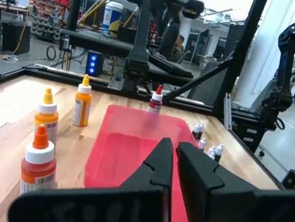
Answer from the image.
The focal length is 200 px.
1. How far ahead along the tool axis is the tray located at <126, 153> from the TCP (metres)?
0.259
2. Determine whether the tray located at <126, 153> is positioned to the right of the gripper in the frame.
no
